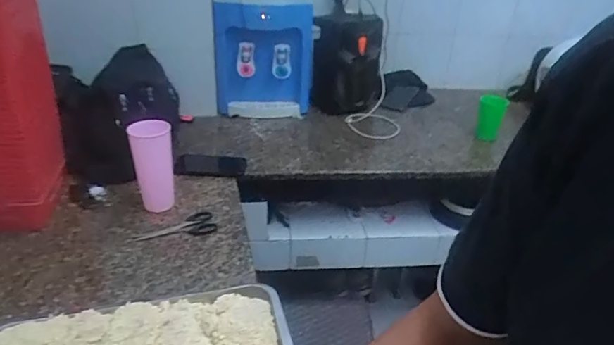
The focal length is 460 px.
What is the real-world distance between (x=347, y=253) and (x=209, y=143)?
465 mm

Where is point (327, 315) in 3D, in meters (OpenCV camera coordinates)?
(0.049, 0.339, 1.088)

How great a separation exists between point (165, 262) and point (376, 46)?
0.895 m

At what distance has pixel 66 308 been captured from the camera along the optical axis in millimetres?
702

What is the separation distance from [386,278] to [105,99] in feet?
4.078

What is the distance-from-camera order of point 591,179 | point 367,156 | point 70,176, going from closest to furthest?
point 591,179
point 70,176
point 367,156

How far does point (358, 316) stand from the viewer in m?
1.087

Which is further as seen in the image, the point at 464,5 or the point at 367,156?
the point at 464,5

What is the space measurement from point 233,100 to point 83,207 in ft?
1.709

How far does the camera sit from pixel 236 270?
30.75 inches

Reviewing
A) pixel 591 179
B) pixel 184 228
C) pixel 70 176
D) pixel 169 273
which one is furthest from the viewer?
pixel 70 176

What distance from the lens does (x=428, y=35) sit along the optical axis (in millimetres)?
1435

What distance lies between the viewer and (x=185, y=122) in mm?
1267

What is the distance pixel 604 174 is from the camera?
0.243 m

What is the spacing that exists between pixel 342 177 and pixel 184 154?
0.382 m

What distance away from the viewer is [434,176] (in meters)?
1.126

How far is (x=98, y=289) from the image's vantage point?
72.6cm

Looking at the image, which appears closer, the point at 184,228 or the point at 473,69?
the point at 184,228

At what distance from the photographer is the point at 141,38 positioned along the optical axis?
1.516 m

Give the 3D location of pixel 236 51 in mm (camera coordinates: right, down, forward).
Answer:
(-186, -319, 1209)

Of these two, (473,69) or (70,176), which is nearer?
(70,176)

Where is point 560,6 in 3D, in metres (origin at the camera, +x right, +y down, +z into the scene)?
(0.818, -0.536, 1.487)

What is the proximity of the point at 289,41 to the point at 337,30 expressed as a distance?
8.72 inches
